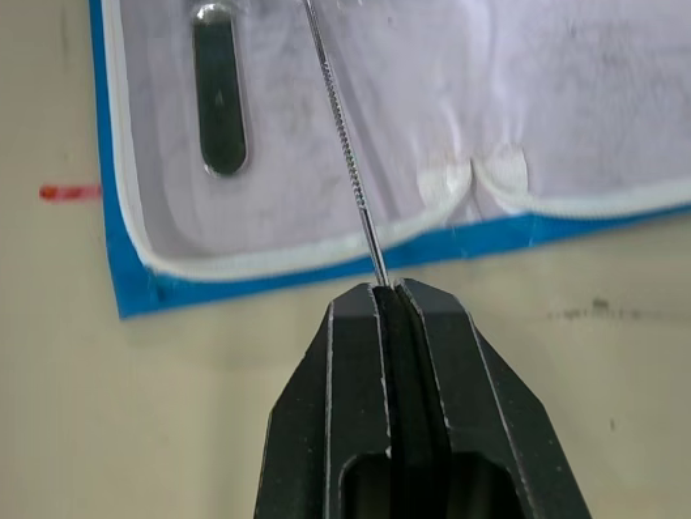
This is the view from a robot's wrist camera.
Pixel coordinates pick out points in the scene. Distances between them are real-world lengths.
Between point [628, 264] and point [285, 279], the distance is 0.086 m.
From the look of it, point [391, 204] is 0.126 m from the camera.
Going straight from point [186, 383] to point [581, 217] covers 0.105 m.
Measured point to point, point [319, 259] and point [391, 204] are 0.023 m apart.
